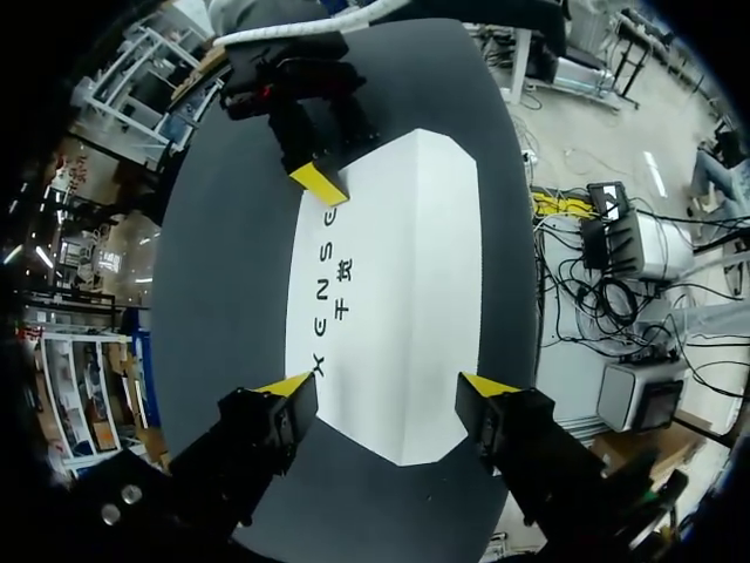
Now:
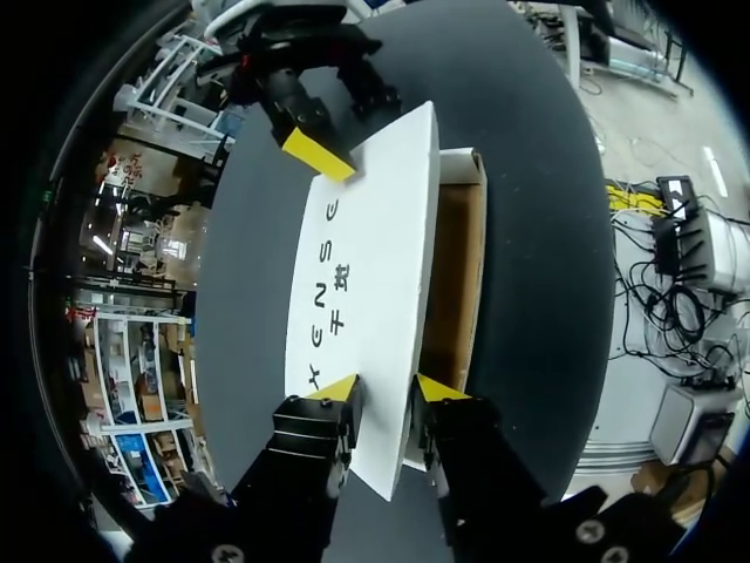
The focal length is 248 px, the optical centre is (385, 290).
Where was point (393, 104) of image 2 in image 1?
[374, 141]
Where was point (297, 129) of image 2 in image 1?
[312, 162]
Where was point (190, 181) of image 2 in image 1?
[129, 188]
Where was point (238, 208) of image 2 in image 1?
[196, 218]
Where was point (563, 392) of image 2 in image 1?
[507, 358]
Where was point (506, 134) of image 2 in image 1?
hidden
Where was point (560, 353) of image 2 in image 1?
[501, 329]
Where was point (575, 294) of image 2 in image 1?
[509, 286]
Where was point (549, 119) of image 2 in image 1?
[491, 152]
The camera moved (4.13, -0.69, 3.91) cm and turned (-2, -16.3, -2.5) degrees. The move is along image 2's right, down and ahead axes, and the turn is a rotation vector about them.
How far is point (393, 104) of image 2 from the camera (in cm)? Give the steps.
Match in image 1: (374, 141)
Lens distortion: too large to triangulate
Depth ≈ 12.9 cm
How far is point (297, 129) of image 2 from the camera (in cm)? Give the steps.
Match in image 1: (312, 162)
Lens distortion: too large to triangulate
Depth ≈ 9.2 cm
